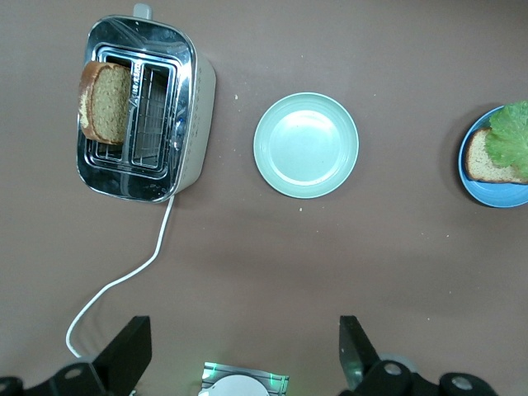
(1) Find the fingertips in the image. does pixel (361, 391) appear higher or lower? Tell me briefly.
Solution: Pixel (361, 391) is lower in the image.
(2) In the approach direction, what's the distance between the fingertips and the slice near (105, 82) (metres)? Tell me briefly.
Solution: About 0.260 meters, forward only.
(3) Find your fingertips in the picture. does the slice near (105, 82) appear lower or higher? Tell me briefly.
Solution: The slice near (105, 82) is higher in the picture.
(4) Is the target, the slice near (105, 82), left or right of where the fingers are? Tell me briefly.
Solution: Left, as far as I can tell.
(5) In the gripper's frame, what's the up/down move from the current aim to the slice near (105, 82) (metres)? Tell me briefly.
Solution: Looks like 0.193 meters up.
